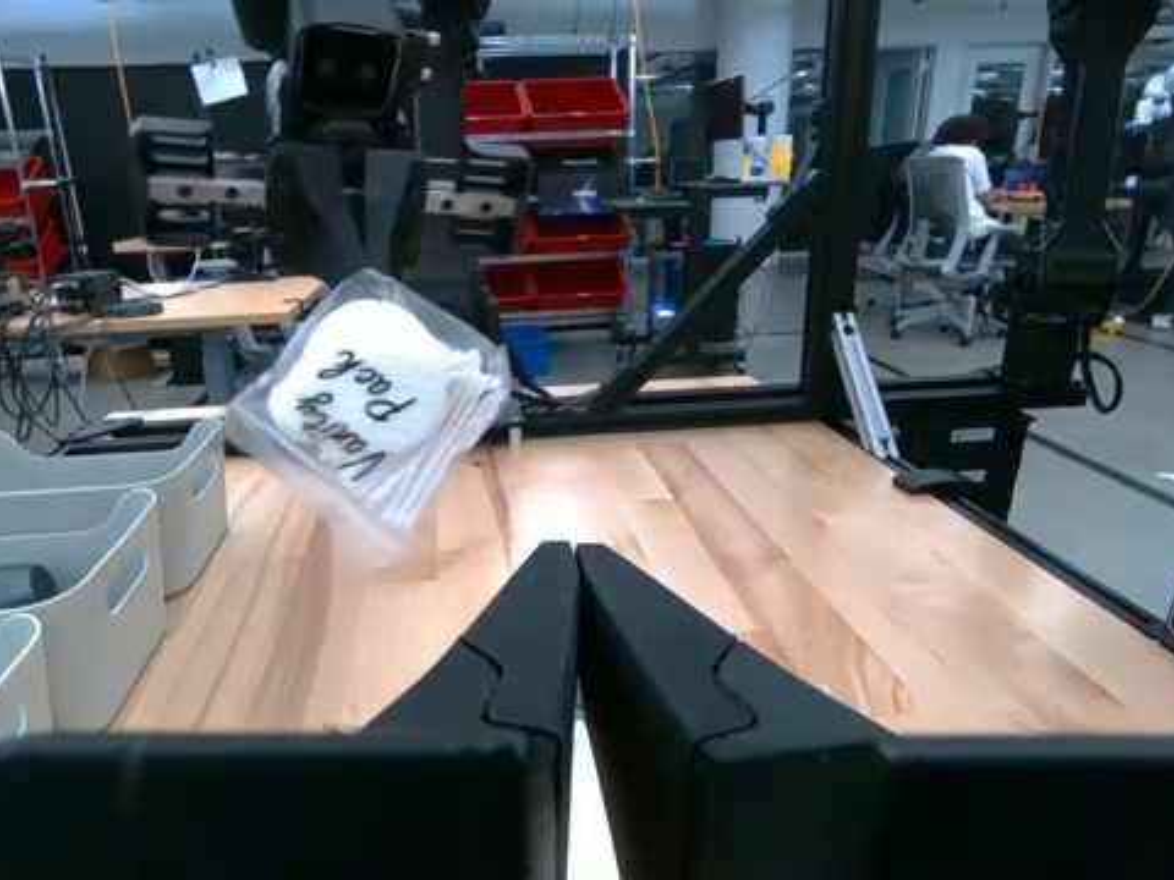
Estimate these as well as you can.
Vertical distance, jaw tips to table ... 7.6 inches
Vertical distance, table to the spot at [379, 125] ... 10.7 inches
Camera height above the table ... 9.7 inches
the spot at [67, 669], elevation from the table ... 2.1 inches
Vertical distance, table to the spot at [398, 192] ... 9.5 inches
